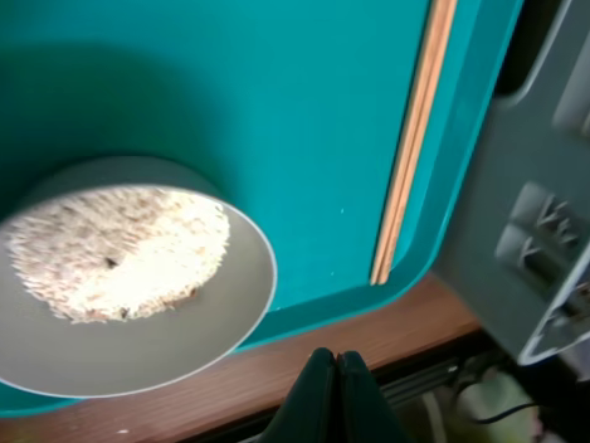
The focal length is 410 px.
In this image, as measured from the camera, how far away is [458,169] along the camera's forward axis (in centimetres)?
25.4

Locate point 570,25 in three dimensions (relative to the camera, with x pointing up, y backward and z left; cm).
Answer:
(9.4, -18.2, -13.2)

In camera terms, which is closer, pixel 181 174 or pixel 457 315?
pixel 181 174

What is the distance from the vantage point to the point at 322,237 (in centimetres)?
26.3

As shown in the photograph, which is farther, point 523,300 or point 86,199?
point 523,300

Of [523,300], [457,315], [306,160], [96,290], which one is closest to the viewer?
[96,290]

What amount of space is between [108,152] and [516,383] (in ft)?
1.532

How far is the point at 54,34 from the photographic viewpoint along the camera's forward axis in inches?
5.99

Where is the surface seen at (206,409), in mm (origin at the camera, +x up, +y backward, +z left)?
(-150, -333, 69)

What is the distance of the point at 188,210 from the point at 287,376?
0.208 m

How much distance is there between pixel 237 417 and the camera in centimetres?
35.7

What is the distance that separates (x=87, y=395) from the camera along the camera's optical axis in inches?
7.74

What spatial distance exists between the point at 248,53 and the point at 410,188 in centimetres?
14.0

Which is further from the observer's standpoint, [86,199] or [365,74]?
[365,74]

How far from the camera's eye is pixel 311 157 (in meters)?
0.223

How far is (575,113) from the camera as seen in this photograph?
0.192 metres

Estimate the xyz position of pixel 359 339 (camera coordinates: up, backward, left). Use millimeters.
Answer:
(-105, -360, -58)

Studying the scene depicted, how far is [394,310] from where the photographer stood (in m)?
0.353

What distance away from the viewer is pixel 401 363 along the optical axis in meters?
0.414

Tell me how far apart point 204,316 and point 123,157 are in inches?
3.80

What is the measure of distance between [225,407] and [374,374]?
0.150 meters

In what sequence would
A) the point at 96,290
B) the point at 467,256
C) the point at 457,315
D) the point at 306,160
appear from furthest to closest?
the point at 457,315
the point at 467,256
the point at 306,160
the point at 96,290

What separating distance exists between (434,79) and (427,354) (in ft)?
1.013
